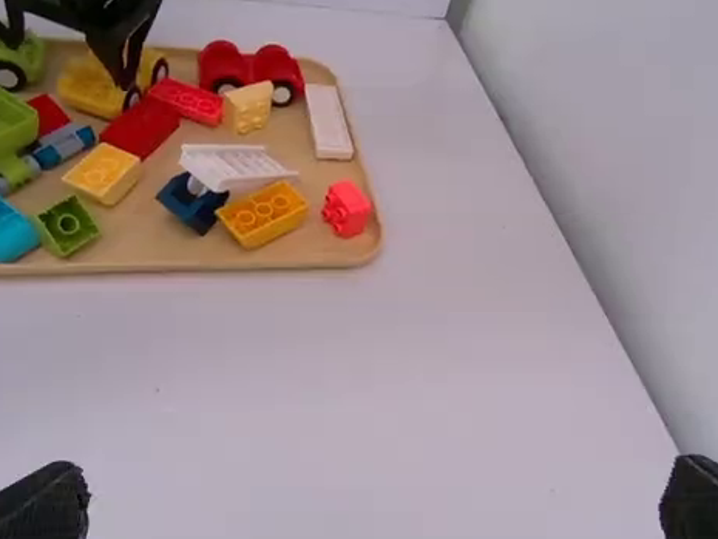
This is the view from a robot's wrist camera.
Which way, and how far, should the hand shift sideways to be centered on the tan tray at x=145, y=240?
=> Left 16.7 cm.
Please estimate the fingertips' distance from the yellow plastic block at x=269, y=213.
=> About 37.6 cm.
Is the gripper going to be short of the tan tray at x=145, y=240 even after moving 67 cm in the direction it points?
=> No.
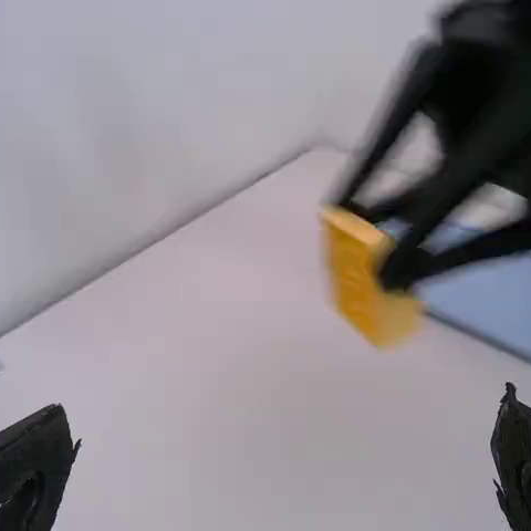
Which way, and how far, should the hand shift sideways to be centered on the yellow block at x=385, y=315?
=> Right 3.7 cm.
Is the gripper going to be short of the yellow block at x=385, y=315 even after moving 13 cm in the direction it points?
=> No.
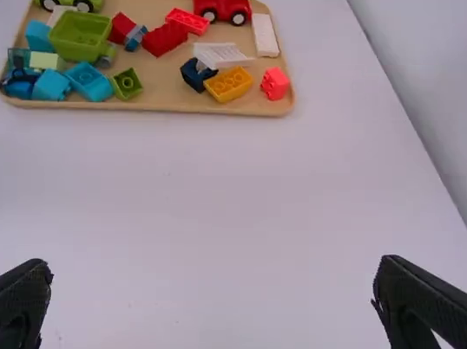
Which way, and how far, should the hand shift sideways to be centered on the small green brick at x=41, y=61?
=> Left 20.9 cm.
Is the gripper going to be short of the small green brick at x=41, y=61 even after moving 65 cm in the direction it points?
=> No.
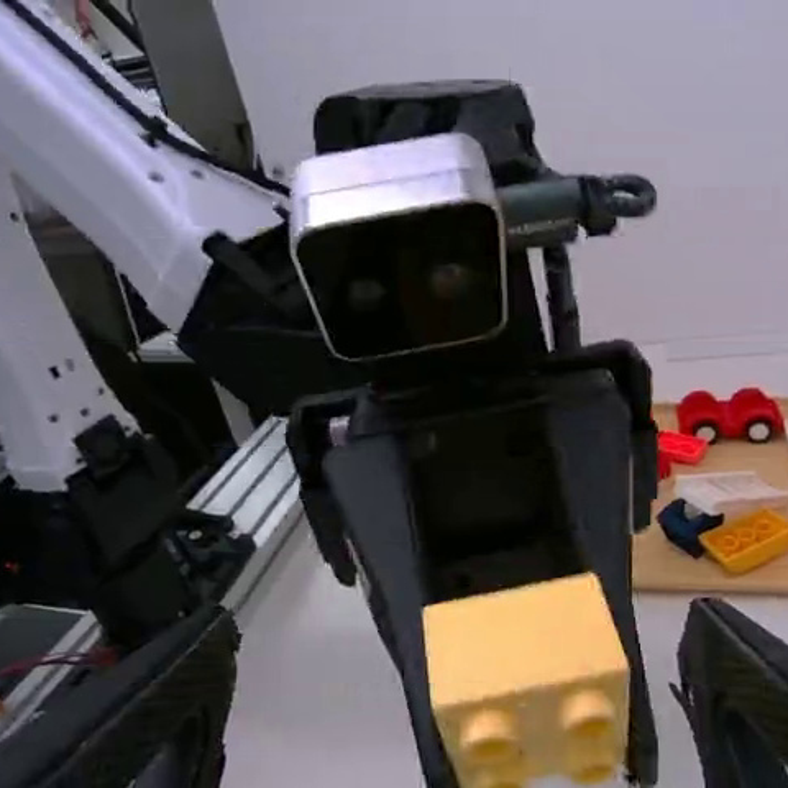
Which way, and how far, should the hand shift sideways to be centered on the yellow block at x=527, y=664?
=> Right 1.1 cm.
